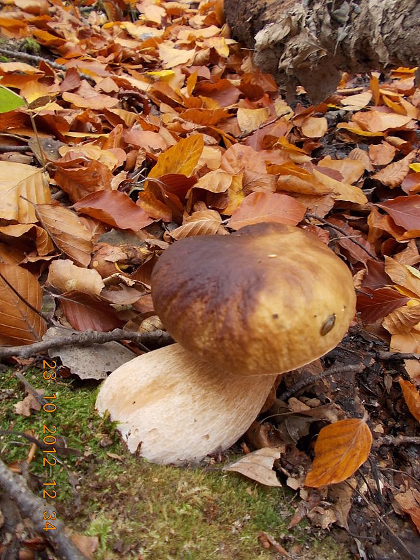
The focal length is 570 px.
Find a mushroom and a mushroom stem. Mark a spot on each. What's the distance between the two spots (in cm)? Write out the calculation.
Mushroom: at (228, 336), depth ≈ 28.5 cm
Mushroom stem: at (180, 405), depth ≈ 32.8 cm
Gap across the image ≈ 5.1 cm
Depth gap = 32.8 - 28.5 = 4.3 cm
Straight-line distance = √(gap across the image² + depth gap²) = √(5.1² + 4.3²) = 6.7 cm
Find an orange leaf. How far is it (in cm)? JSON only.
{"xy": [114, 210], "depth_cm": 43.3}
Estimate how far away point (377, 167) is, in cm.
55.8
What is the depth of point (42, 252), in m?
0.404
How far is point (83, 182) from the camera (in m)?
0.441
